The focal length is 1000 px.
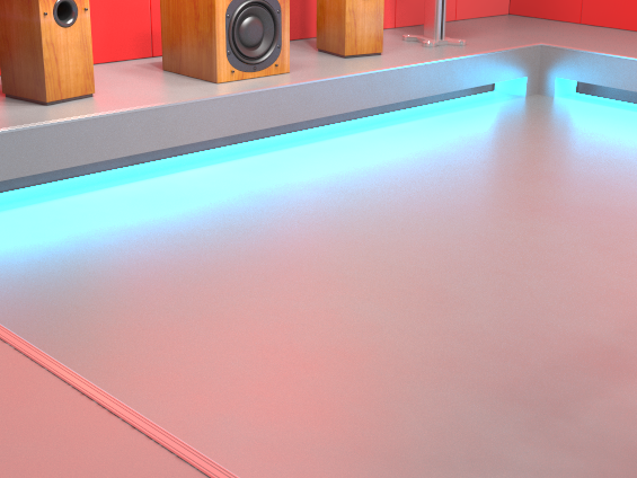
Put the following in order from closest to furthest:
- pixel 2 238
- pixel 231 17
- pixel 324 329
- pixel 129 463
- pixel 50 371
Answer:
pixel 129 463 < pixel 50 371 < pixel 324 329 < pixel 2 238 < pixel 231 17

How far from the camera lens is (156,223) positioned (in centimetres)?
301

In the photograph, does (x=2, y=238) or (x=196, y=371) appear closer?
(x=196, y=371)

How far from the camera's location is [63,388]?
1.54 meters

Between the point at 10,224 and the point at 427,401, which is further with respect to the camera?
the point at 10,224

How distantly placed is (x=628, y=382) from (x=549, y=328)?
29 centimetres

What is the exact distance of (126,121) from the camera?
330cm

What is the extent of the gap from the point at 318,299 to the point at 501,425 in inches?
27.6

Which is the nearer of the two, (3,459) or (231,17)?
(3,459)

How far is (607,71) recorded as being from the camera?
4562 millimetres

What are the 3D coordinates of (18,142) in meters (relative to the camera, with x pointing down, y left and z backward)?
(-0.29, 0.90, -3.07)

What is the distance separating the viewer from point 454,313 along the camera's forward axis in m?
2.40

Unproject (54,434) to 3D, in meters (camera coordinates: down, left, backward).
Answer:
(0.27, 0.36, -1.42)

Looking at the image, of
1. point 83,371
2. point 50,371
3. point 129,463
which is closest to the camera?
point 129,463

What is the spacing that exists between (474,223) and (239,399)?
125 centimetres

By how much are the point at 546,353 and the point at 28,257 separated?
141 cm

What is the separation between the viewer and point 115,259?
2.73 meters

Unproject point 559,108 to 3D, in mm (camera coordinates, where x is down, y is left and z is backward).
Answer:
(-607, -1124, -4579)

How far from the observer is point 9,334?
1710 millimetres

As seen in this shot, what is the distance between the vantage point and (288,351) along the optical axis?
222 cm

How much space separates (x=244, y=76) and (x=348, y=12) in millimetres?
688

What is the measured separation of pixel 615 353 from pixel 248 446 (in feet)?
2.86

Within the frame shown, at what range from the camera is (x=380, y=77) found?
4076 millimetres
